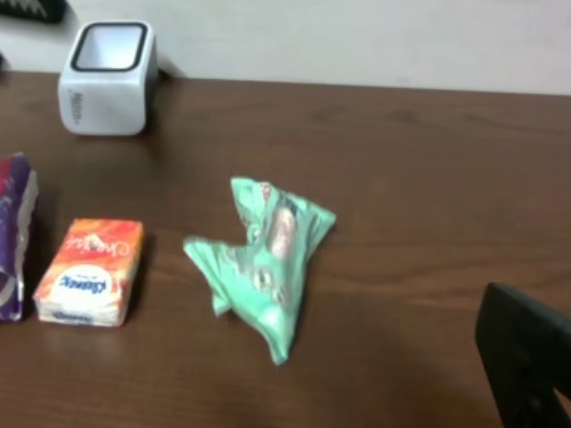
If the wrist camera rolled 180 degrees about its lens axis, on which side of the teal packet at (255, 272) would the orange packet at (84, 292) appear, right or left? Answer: right
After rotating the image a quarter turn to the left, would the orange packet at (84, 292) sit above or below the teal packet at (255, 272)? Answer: below
